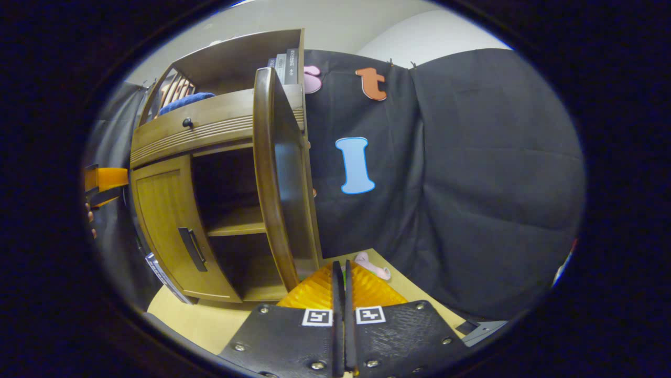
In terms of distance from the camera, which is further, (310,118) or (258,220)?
(310,118)

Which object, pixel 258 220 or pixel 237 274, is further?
pixel 237 274

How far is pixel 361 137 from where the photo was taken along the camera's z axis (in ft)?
2.436

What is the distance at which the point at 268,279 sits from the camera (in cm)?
49.9

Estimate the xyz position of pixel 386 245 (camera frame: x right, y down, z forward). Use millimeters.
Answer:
(294, 337, 881)

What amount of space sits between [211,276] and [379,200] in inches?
30.83

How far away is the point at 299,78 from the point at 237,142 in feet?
0.784

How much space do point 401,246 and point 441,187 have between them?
0.460 metres

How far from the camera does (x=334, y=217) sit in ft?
2.546

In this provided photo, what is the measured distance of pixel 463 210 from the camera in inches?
24.88

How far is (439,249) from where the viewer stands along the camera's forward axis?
792mm

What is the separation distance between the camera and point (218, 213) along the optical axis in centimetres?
46.0

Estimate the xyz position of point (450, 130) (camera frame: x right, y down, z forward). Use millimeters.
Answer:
(574, -357, 632)

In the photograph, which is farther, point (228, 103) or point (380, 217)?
point (380, 217)

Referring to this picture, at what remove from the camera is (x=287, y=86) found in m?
0.289

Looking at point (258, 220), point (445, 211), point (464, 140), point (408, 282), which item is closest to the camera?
point (258, 220)

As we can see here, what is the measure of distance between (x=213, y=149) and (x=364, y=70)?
90.5 centimetres

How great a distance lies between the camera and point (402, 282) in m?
0.505

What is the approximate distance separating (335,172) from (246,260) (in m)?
0.603

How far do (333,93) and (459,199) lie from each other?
2.788 feet

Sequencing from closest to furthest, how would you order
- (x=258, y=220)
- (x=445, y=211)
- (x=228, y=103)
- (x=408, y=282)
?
1. (x=228, y=103)
2. (x=258, y=220)
3. (x=408, y=282)
4. (x=445, y=211)

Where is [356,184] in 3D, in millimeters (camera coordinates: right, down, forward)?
(100, -49, 768)

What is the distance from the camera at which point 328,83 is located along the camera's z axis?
671 mm
